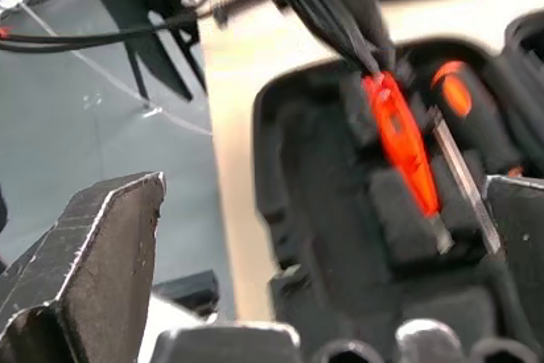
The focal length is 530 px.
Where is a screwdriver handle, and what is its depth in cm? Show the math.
Pixel: (465, 103)
Opposite edges: (453, 134), (498, 110)
Apparent size = √((498 − 453)² + (134 − 110)²) = 51 px
True size ≈ 2.6 cm
Depth = focal length × true size / apparent size = 530 × 2.6 / 51 = 27.0 cm
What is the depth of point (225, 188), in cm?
30.3
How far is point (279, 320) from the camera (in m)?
0.212
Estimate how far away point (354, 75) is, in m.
0.308
